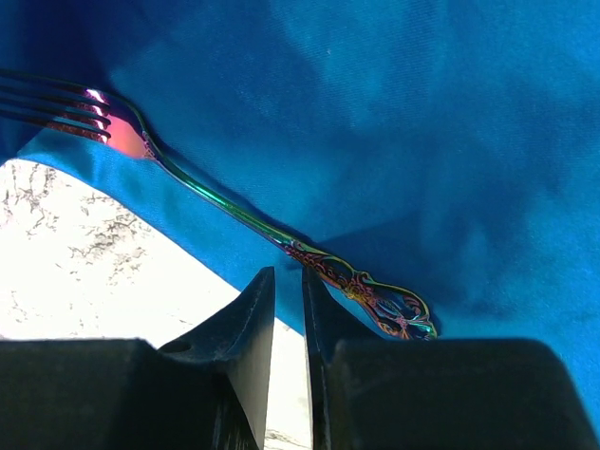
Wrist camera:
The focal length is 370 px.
In this image, the depth of point (330, 108) is roughly 0.115 m.
In this image, the depth of point (411, 144) is roughly 0.108 m.
In this image, the depth of point (44, 311) is roughly 0.355 m.
In this image, the depth of point (590, 418) is roughly 0.126 m.
In this image, the depth of point (157, 249) is roughly 0.203 m.
In this image, the depth of point (152, 107) is roughly 0.149 m.
